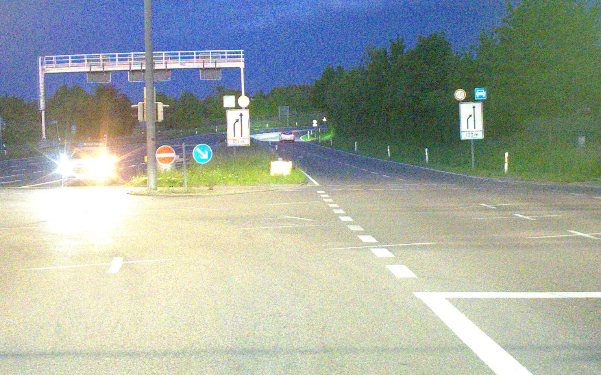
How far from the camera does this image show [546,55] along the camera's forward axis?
70.3 meters

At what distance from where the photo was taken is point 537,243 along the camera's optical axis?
21434mm

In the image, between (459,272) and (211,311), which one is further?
(459,272)

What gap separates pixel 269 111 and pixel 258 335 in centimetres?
6356

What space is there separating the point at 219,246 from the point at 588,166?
35.0 meters

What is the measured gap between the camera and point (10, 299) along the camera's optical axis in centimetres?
1360

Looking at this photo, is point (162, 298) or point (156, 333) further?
point (162, 298)

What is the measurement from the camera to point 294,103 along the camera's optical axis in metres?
74.5

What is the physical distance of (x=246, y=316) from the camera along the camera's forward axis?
39.4 feet

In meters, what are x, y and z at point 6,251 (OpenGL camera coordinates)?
(-4.31, -0.94, -19.75)

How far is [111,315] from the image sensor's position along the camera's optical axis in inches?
481

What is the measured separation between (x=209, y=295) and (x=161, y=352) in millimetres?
3889

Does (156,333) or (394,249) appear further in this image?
(394,249)

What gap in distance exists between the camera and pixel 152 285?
14951 millimetres

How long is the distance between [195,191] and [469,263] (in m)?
24.0

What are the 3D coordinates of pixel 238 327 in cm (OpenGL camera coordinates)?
(-53, -118, -1137)

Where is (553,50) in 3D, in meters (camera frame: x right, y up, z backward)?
(13.31, 7.14, -70.80)

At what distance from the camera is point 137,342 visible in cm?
1058

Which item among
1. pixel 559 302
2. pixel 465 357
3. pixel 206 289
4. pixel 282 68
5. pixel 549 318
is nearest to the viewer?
pixel 465 357

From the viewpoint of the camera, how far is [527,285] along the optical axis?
49.1 ft

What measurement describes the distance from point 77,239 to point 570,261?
8442 millimetres

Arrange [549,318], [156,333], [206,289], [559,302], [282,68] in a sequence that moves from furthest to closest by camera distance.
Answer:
[282,68], [206,289], [559,302], [549,318], [156,333]

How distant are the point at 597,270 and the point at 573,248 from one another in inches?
144
